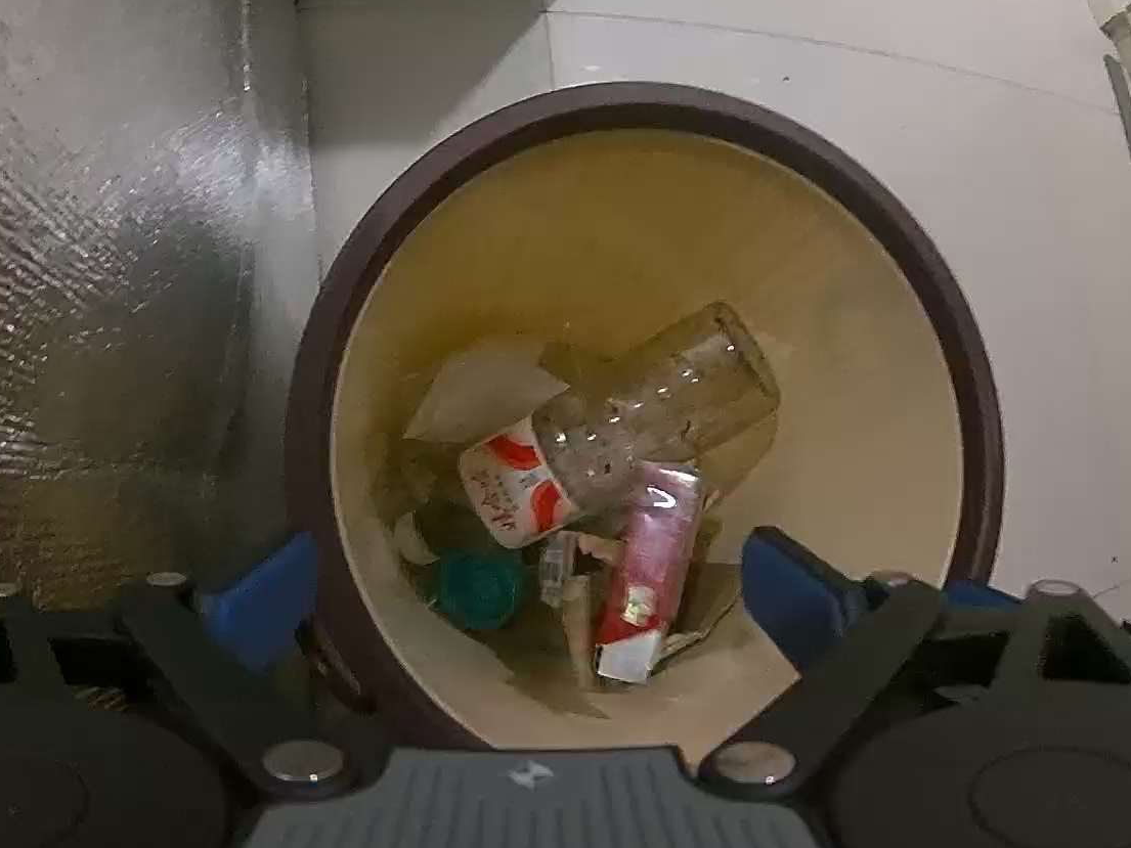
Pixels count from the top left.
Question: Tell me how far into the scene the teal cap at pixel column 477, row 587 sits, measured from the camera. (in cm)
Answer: around 39 centimeters

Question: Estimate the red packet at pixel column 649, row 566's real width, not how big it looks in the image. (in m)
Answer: around 0.03 meters

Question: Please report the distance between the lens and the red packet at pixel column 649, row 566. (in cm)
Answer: around 32 centimeters

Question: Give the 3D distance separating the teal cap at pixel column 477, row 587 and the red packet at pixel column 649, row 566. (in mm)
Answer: around 106 millimeters

